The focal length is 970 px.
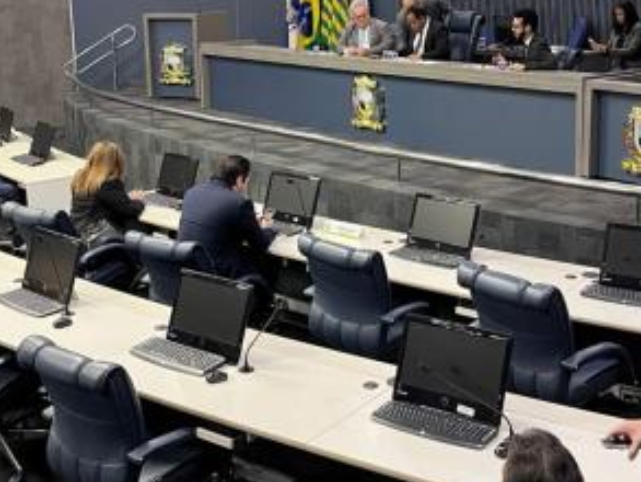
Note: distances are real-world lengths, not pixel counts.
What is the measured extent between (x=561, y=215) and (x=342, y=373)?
2.98 meters

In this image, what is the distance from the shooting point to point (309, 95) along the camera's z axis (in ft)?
32.9

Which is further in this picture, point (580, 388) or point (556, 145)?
point (556, 145)

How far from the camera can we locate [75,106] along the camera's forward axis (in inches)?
457

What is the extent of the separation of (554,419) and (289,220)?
3.18 metres

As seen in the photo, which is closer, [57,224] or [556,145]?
[57,224]

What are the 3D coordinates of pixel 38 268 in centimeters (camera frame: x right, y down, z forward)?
(-145, 13, 512)

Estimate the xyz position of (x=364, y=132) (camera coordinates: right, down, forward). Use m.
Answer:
(0.43, -1.07, 9.50)

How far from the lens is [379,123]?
929cm

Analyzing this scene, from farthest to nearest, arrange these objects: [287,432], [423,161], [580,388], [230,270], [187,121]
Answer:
[187,121], [423,161], [230,270], [580,388], [287,432]

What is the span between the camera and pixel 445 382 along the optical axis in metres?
3.51

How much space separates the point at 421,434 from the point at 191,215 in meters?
2.62

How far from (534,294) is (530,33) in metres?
5.56

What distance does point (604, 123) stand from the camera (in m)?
7.33

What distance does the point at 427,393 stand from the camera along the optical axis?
355cm

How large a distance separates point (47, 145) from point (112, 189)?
8.88ft

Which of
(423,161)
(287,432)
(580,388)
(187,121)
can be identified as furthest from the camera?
(187,121)

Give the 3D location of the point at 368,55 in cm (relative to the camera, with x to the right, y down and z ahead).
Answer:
(49, -187, 965)

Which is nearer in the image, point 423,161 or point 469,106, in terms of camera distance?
point 423,161

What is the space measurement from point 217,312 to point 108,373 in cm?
76

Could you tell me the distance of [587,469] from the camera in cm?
305

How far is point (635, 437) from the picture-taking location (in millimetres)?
2903

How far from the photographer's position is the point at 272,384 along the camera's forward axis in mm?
3907
